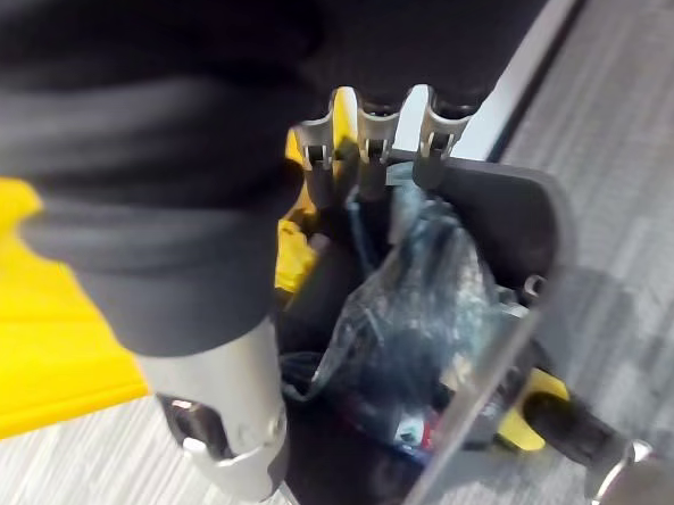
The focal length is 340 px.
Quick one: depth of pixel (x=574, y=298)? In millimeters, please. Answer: 559 millimeters.
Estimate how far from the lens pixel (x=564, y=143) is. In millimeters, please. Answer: 643 millimeters.
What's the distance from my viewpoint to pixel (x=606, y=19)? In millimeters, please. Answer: 682 millimeters.
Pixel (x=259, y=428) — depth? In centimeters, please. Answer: 11.4 centimeters.
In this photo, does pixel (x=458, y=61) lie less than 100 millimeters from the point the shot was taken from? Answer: Yes.
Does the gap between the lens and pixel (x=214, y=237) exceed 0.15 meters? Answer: No.
